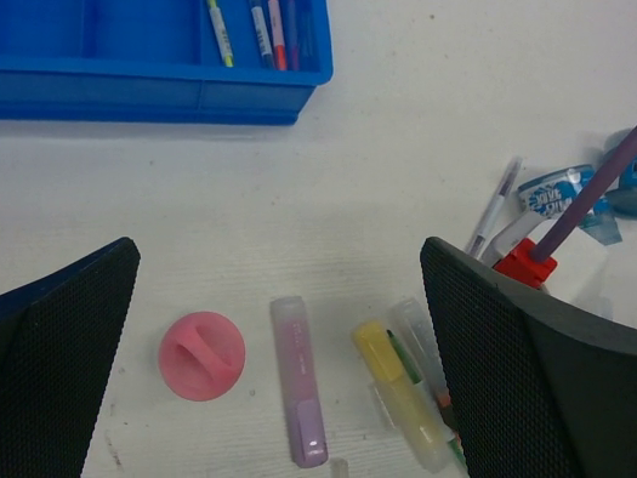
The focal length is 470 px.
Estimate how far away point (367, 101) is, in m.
0.440
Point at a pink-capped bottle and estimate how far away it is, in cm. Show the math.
Location: (202, 354)
Edges: (202, 312), (202, 400)
Span in the image = 400 - 312 = 88 px
Real span: about 4.0 cm
Distance from the camera = focal length * real span / span in the image = 470 * 4.0 / 88 = 21.4 cm
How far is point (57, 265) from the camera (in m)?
0.333
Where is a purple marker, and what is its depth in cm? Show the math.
Location: (300, 381)
Edges: (281, 385), (316, 380)
Span in the image = sqrt((316 - 281)^2 + (385 - 380)^2) = 35 px
Real span: about 2.6 cm
Distance from the camera = focal length * real span / span in the image = 470 * 2.6 / 35 = 34.9 cm
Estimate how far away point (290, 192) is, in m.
0.394
